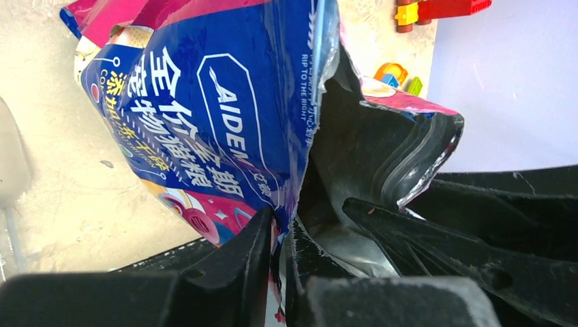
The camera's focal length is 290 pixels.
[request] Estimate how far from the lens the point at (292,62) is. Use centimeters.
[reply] 7.9 cm
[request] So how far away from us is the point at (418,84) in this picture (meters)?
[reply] 0.626 m
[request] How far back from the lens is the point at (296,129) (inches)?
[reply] 3.4 in
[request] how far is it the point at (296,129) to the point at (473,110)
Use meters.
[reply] 0.709 m
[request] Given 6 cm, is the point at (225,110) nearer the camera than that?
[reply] no
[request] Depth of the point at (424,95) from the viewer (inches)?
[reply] 27.8 in
